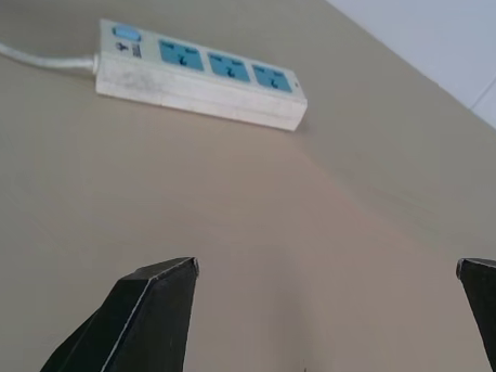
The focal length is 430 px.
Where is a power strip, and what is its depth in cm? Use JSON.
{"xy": [149, 67], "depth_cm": 33.1}
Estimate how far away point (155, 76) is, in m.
0.338
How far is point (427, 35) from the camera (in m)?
0.684
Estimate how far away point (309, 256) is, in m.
0.325
